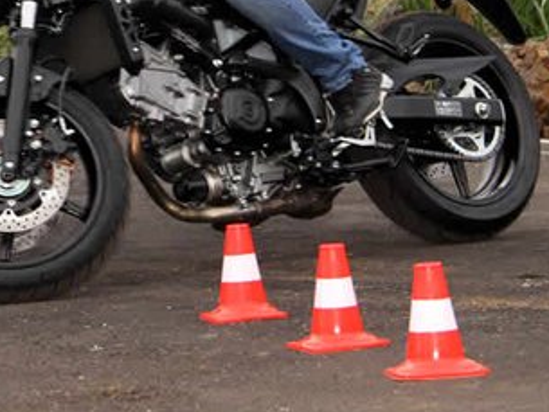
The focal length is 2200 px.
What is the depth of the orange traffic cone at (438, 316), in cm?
573.8
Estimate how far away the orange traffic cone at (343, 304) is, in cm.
623.4
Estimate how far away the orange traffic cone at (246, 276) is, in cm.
685.2
